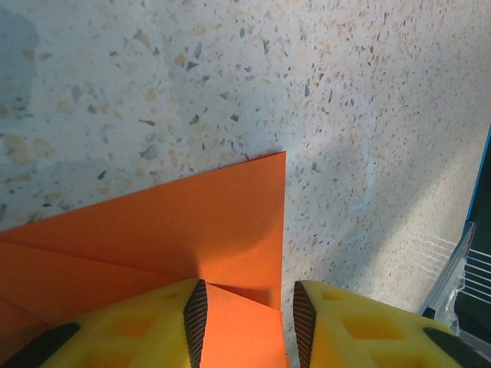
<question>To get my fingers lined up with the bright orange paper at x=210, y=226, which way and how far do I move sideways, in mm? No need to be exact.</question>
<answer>Around 12 mm to the left.</answer>
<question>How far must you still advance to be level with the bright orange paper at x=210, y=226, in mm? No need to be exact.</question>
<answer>It's 7 mm.</answer>
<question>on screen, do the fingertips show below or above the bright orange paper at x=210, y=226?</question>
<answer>In the camera image, the fingertips are below the bright orange paper at x=210, y=226.</answer>
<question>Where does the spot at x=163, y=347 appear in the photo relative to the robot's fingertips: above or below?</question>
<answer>The spot at x=163, y=347 appears below the robot's fingertips in the photo.</answer>
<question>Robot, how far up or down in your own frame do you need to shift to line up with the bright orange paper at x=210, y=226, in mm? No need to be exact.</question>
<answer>20 mm up.</answer>
